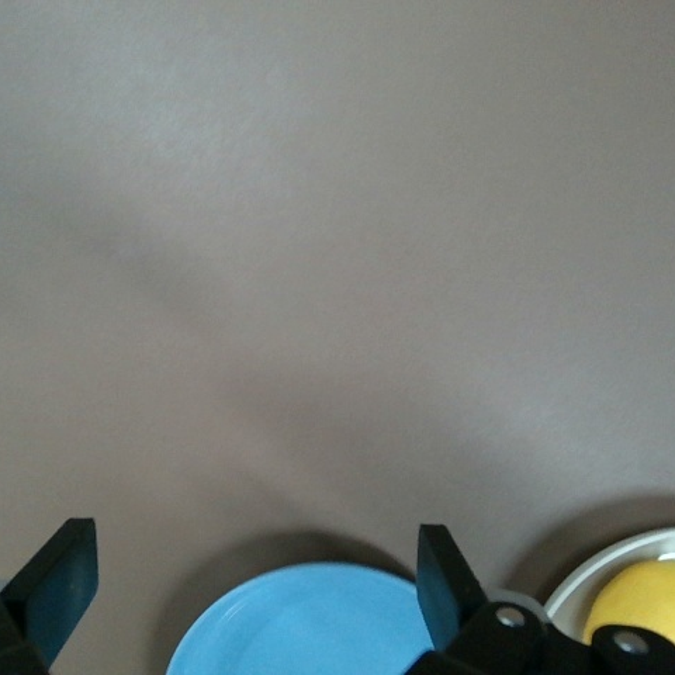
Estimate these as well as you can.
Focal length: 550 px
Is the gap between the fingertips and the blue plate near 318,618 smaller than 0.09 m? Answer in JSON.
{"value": false}
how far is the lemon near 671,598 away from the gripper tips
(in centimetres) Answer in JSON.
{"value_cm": 25.4}
